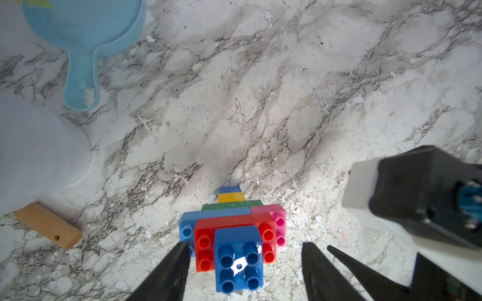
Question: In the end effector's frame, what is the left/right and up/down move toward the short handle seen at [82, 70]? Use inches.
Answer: The in-plane displacement from the gripper axis to the short handle seen at [82, 70] amounts to 7.9 in left and 3.1 in up.

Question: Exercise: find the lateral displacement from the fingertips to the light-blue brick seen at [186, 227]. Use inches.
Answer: 1.7 in left to line up with the light-blue brick seen at [186, 227].

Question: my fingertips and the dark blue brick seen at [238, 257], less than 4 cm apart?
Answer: yep

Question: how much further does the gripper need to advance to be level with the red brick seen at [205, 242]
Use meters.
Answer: 0.017 m ahead.

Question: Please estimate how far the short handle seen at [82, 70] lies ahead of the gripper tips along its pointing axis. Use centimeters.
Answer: It's 17.0 cm.

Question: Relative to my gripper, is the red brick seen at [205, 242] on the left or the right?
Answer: Should be left.

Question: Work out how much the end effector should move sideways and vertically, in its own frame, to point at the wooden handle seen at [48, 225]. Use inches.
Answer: To line the gripper up with the wooden handle seen at [48, 225] in its own frame, it should move 10.0 in left and 3.5 in down.

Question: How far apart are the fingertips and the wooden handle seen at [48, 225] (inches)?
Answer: Looks like 11.3 in.

